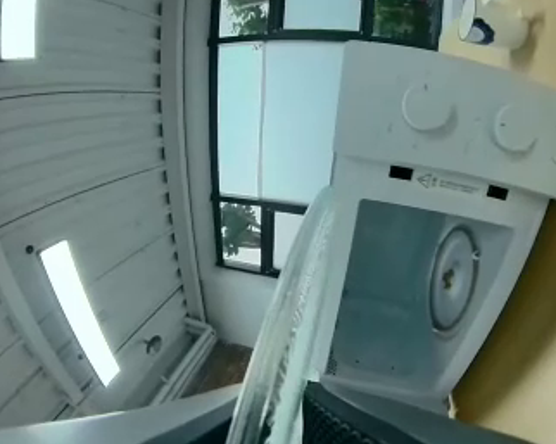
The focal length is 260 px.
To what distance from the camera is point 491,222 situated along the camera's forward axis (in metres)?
0.223

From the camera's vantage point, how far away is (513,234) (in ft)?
0.710

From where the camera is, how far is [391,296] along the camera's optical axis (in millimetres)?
525

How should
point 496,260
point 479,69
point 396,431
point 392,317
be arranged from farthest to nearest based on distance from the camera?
1. point 392,317
2. point 496,260
3. point 479,69
4. point 396,431

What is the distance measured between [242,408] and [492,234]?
330 millimetres

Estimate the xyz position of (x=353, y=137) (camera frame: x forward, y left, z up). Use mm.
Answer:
(227, -66, 77)

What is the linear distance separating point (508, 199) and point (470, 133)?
86 mm

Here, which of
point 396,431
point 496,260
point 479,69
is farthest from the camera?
point 496,260

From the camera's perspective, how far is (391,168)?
0.786 ft

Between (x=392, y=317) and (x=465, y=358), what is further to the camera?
(x=392, y=317)

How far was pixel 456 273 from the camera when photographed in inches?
13.89

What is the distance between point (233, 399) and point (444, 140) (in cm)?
24.3

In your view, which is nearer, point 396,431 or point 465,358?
point 396,431

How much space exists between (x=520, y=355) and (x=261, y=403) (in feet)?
1.109

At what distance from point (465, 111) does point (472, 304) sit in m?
0.244

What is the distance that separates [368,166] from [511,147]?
0.135 meters

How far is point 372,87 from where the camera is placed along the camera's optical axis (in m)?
0.208

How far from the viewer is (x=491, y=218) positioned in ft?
0.729

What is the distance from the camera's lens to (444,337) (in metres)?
0.343

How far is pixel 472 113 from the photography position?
187 millimetres

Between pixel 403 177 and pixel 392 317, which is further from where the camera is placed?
pixel 392 317

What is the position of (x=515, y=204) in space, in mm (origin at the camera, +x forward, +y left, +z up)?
(209, -240, 26)

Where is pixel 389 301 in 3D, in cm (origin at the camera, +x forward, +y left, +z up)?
(52.8, -24.8, -17.2)
